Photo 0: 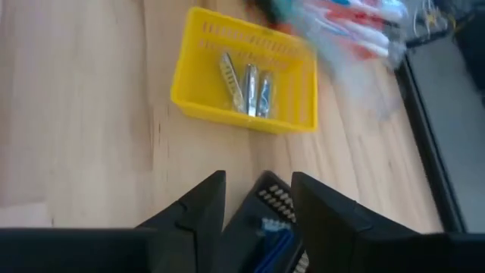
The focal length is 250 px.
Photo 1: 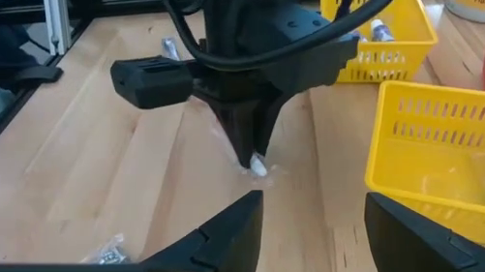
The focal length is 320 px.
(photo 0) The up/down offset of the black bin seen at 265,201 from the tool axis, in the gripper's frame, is 10.5 centimetres down.
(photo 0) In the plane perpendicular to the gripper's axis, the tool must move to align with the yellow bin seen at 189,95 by 6.9 centimetres to the left and 0.1 centimetres up.
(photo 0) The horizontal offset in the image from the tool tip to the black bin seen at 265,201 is 1.7 centimetres to the right.
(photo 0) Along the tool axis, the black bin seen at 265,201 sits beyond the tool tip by 13.4 centimetres.
